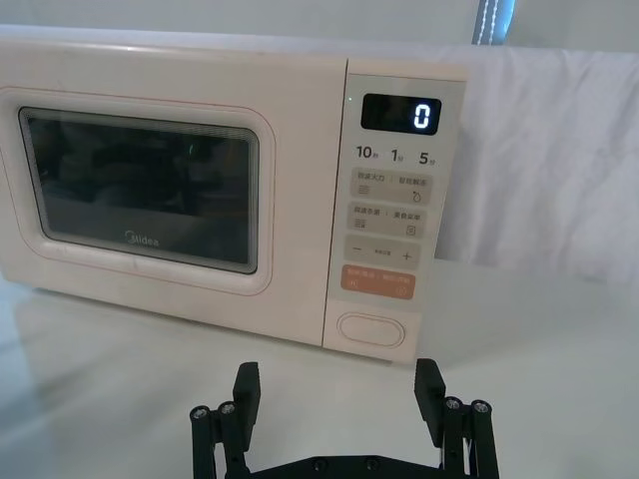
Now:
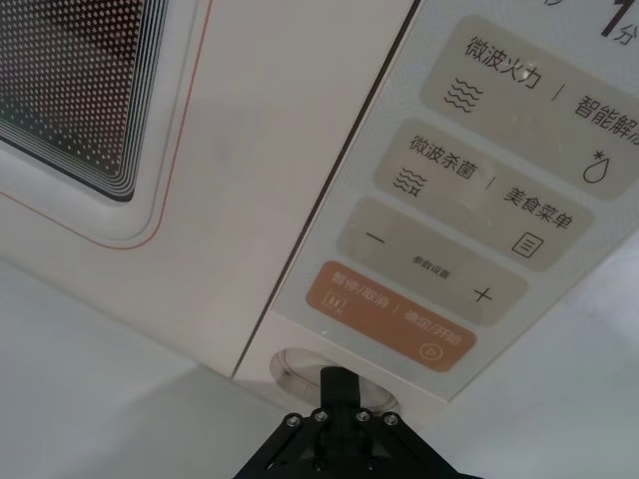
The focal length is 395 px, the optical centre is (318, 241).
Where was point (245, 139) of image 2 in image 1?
[297, 229]
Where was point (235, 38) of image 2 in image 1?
[284, 197]
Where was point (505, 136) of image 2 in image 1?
[383, 197]
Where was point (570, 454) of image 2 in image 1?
[547, 354]
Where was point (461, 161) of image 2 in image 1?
[373, 209]
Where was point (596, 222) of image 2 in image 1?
[428, 213]
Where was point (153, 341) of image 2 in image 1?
[278, 344]
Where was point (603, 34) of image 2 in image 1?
[394, 160]
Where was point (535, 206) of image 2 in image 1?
[405, 215]
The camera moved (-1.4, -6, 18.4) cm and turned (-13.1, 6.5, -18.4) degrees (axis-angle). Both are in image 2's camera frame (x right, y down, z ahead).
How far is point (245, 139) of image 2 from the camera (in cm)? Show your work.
In image 1: (297, 229)
Lens distortion: small
Corrected for the turn = (297, 229) rotated by (13.1, -6.5, 18.4) degrees = (271, 123)
Shift in x = 271 - 245 = 26 px
Pixels from centre = 271 - 318 = -47 px
Depth = (focal length * move right - pixels from centre * move ahead) / shift = (395 * (-1.4) - (-47) * 18.4) / 26 = (-553 - (-864.8)) / 26 = 311.8 / 26 = 12.0 cm
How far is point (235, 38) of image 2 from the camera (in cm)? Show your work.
In image 1: (284, 197)
Lens distortion: small
Corrected for the turn = (284, 197) rotated by (13.1, -6.5, 18.4) degrees = (268, 85)
Shift in y = 85 - 38 = 47 px
Pixels from centre = 85 - 241 = -156 px
Depth = (focal length * move down - pixels from centre * move ahead) / shift = (395 * (-6) - (-156) * 18.4) / 47 = (-2370 - (-2870.4)) / 47 = 500.4 / 47 = 10.6 cm
